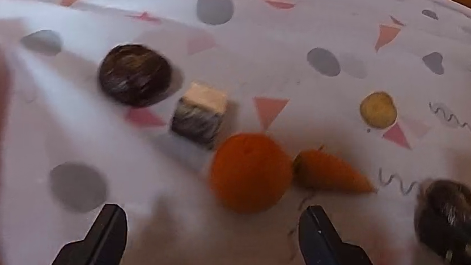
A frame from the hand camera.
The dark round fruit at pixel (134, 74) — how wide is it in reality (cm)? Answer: about 4.2 cm
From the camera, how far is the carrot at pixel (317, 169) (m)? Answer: about 0.181 m
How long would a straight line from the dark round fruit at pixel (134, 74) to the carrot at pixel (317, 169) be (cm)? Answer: about 11.5 cm
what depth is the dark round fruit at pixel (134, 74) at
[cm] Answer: about 19.5 cm
